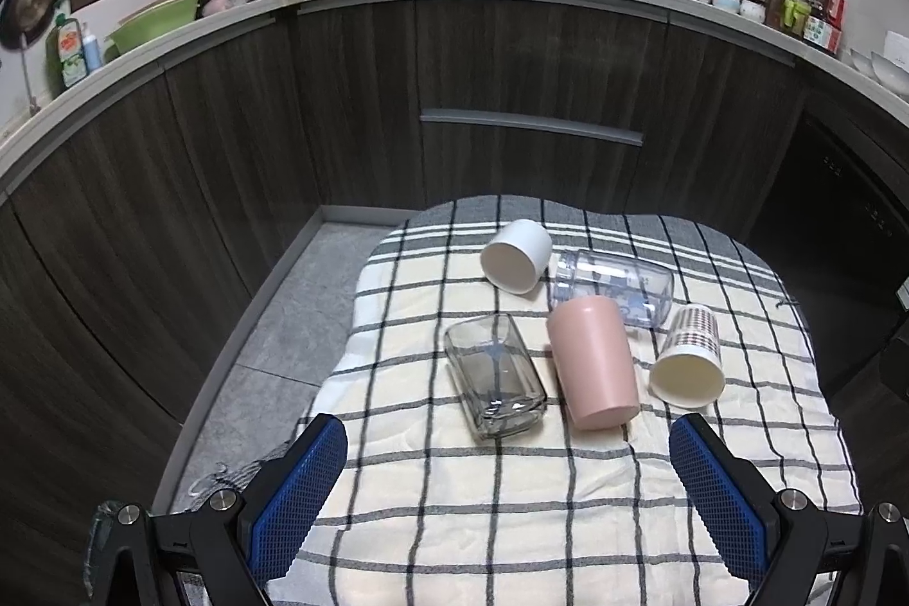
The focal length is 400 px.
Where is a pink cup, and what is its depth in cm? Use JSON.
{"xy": [593, 357], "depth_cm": 33.0}
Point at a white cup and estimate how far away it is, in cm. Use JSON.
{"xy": [514, 259], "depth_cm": 42.0}
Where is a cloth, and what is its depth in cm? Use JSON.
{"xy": [550, 560], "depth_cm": 26.3}
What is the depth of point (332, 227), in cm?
129.4
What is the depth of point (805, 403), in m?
0.363
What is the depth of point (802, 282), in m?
0.769
